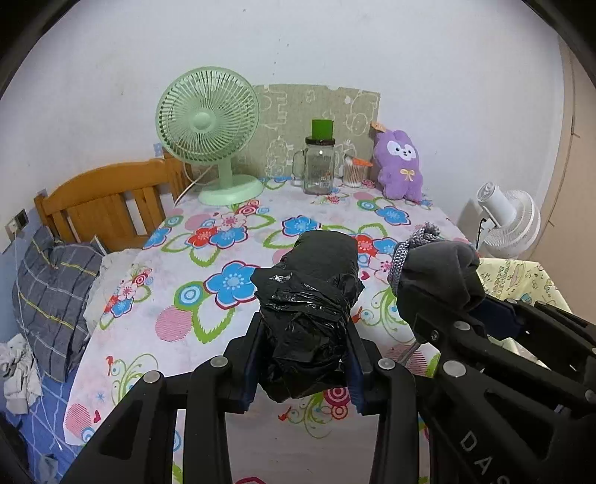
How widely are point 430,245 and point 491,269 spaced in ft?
0.70

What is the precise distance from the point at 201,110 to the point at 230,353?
0.42 meters

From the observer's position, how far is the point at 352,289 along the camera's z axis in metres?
0.11

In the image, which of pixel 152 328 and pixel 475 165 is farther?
pixel 475 165

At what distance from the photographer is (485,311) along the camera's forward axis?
87 mm

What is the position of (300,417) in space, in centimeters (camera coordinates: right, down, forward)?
(0.0, 14.9, 18.1)

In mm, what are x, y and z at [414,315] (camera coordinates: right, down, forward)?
(55, 27, 100)

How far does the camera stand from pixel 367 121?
55.3cm

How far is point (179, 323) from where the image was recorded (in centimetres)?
25.7

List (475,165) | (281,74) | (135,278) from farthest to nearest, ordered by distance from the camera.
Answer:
(475,165) > (281,74) > (135,278)

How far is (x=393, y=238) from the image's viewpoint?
0.41m

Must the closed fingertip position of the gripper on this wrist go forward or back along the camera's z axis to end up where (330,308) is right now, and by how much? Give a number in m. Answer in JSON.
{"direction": "back", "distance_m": 0.033}

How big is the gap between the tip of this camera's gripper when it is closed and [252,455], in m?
0.15

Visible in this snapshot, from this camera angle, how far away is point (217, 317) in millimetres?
270

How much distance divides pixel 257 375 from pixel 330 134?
523 millimetres

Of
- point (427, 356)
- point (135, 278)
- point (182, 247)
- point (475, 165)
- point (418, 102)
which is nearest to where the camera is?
point (427, 356)

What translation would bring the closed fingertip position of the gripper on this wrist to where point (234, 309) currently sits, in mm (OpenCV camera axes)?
(-84, 29, 150)

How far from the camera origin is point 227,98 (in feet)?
1.07

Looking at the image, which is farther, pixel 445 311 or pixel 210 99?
pixel 210 99

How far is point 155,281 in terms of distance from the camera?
12.24 inches

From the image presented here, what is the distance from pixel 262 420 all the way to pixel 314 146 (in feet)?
1.69

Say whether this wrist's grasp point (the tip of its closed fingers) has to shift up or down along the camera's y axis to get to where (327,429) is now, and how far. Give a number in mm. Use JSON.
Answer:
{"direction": "down", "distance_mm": 124}

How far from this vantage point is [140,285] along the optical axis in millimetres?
303

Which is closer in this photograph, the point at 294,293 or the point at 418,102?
the point at 294,293

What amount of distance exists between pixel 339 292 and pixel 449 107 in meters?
0.79

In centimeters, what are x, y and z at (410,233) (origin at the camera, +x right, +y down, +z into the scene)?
(22.5, -5.5, 42.9)

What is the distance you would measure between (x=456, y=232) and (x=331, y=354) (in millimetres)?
515
